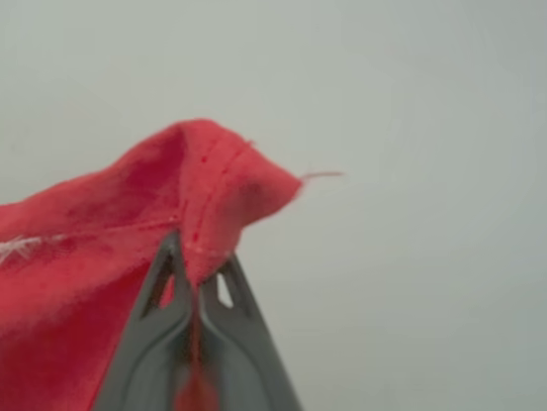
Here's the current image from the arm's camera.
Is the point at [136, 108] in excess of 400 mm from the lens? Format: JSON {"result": true}
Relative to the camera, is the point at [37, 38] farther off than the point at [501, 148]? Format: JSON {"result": true}
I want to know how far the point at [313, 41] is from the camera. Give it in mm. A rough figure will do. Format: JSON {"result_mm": 457}
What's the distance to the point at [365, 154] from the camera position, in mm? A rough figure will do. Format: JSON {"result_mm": 472}
